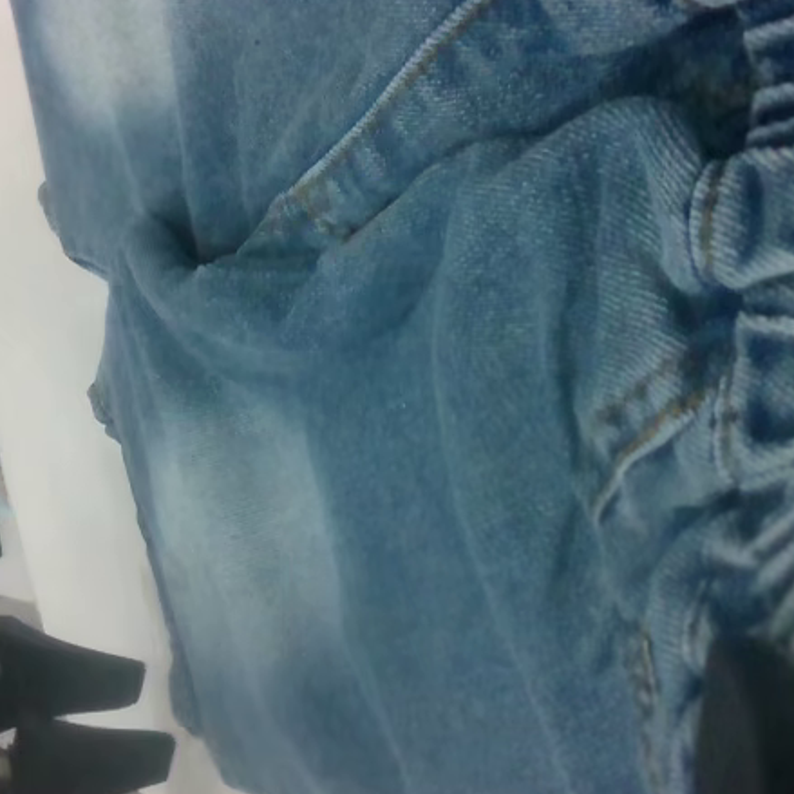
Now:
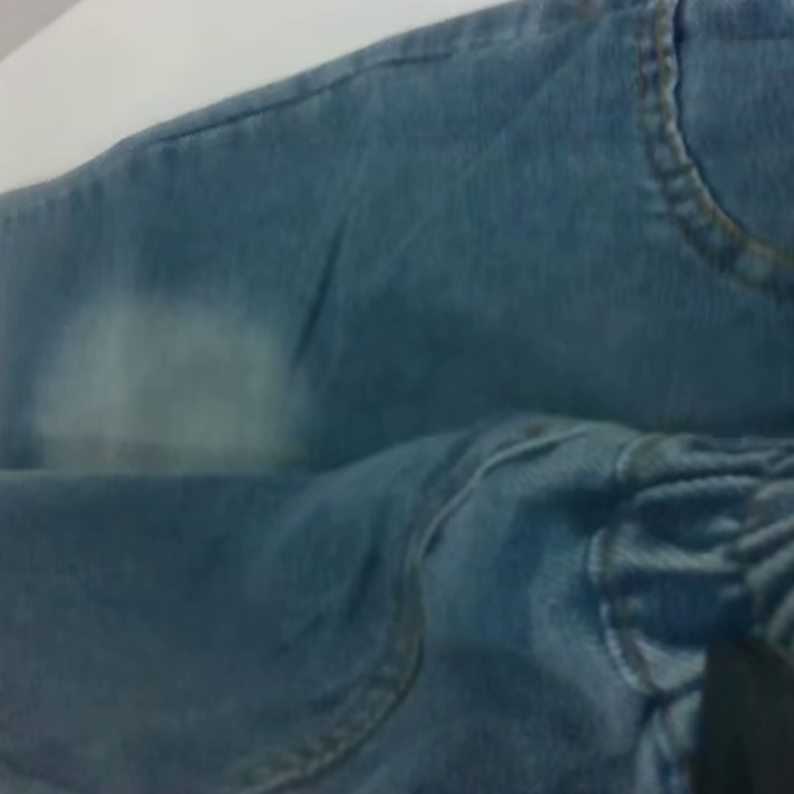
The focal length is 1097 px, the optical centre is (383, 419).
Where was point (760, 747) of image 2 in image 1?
on the gripper
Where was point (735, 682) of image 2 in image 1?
on the gripper
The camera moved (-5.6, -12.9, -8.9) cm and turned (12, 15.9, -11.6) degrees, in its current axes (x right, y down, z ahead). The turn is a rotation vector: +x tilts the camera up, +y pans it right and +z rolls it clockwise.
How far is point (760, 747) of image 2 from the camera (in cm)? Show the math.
Same point in image 1: it moves with the camera, so can't triangulate
Depth ≈ 9.9 cm
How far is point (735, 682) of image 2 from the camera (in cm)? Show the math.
Same point in image 1: it moves with the camera, so can't triangulate
Depth ≈ 11.2 cm
